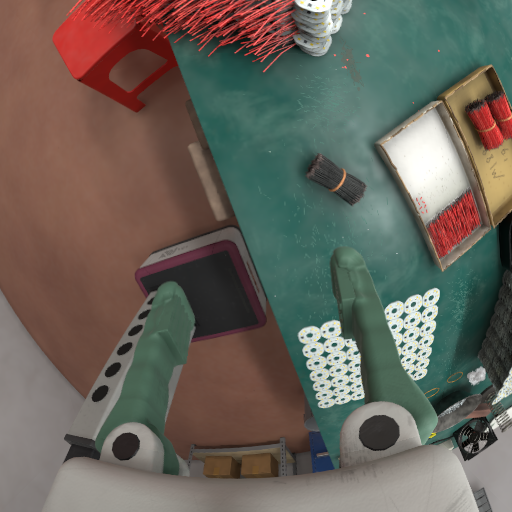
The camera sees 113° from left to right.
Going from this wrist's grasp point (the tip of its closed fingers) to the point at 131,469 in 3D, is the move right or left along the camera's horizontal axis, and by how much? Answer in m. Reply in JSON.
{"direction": "left", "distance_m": 0.028}

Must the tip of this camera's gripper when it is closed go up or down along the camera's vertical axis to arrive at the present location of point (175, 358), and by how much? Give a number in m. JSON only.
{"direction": "down", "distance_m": 0.028}

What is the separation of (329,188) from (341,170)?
0.85 inches

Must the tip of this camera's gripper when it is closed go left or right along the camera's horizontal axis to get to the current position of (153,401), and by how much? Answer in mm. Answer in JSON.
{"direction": "left", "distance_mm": 37}

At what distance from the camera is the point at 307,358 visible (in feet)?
1.18

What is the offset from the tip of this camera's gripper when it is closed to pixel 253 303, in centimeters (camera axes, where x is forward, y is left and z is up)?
(79.8, 1.0, -15.4)

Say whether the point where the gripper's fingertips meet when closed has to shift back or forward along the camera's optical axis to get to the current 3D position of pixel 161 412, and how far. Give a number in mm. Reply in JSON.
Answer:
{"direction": "back", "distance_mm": 57}

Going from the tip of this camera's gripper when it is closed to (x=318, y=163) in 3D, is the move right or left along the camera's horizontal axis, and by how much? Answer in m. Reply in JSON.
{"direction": "right", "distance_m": 0.057}

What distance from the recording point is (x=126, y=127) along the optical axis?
0.89 m

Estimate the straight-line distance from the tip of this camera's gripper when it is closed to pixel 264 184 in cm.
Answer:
15.4

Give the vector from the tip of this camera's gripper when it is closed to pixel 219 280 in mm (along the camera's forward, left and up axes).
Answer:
(761, 128, -67)

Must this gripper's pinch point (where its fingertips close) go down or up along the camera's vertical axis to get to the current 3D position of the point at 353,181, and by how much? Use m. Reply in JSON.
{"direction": "up", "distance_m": 0.089}

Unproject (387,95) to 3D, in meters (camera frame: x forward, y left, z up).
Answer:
(0.210, -0.137, 0.167)

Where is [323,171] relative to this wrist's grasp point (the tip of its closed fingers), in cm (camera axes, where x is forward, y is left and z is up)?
(9.0, -6.1, 9.6)

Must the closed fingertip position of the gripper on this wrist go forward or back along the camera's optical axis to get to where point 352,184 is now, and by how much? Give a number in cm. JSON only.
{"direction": "forward", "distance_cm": 9.5}

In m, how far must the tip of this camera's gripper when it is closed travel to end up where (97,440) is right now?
0.10

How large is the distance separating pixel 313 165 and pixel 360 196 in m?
0.06

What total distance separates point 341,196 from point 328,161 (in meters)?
0.04

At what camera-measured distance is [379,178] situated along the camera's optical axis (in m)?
0.25

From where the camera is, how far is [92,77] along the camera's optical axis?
1.642 feet
